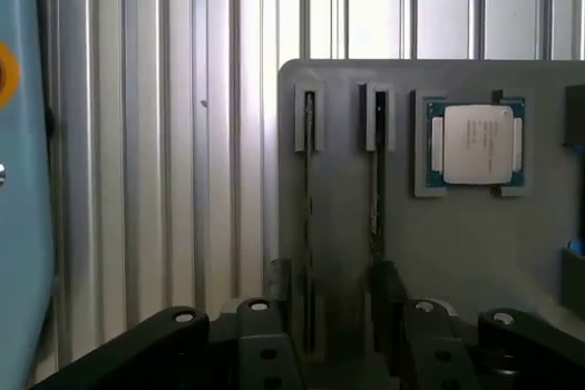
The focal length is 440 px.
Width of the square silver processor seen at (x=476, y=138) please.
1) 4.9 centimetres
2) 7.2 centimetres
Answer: 1
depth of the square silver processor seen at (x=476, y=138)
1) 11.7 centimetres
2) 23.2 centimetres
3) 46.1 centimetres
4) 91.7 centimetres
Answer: 2
